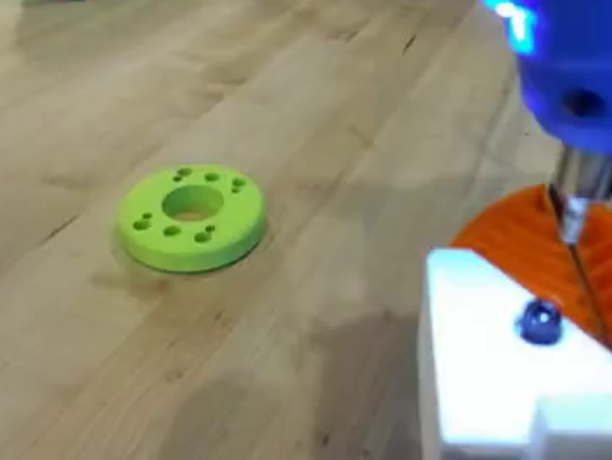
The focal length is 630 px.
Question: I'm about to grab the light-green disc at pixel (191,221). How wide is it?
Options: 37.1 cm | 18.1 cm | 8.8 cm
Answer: 8.8 cm

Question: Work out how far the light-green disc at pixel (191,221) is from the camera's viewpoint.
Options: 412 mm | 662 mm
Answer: 412 mm

